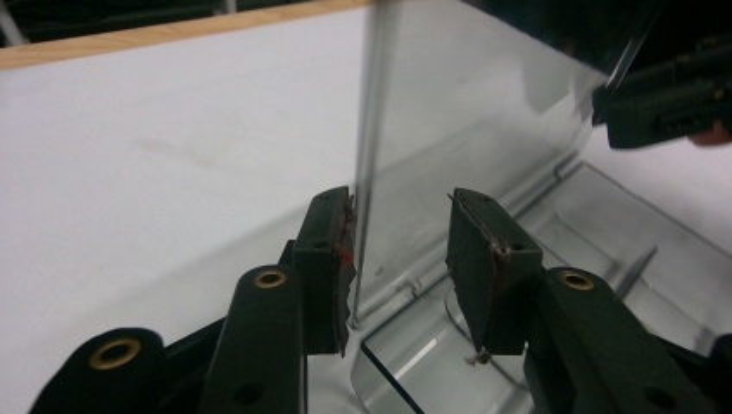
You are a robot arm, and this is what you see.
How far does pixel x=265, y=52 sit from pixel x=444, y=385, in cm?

31

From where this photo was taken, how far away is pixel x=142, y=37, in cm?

34

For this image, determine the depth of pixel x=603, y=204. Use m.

0.27

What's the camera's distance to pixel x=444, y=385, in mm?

167

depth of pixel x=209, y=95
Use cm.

28

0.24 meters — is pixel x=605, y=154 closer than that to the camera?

no

